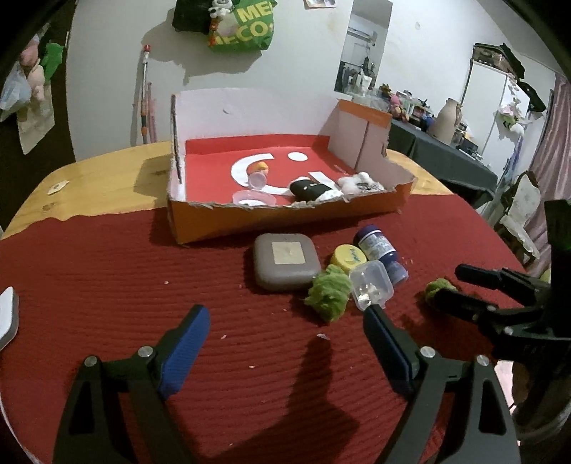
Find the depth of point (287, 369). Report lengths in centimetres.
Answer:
11.8 centimetres.
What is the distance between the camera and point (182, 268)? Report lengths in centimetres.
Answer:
16.0 centimetres.
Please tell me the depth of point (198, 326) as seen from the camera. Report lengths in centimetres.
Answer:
9.3 centimetres.
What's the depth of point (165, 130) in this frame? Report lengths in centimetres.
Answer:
102.7 centimetres.
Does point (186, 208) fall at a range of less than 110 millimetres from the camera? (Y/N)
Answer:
N.
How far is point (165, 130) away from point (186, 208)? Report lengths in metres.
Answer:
1.279 metres.
